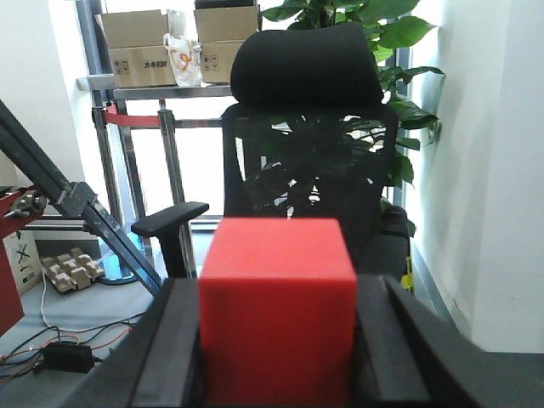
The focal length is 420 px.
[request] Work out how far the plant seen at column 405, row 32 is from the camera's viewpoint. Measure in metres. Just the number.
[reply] 1.611
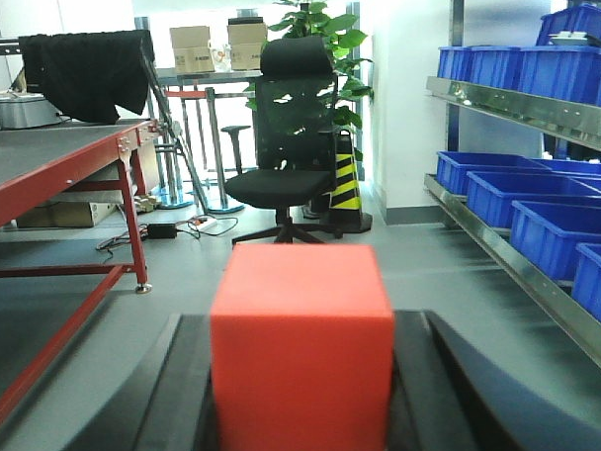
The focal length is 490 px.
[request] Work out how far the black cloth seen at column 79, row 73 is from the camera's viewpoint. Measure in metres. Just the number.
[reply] 2.306
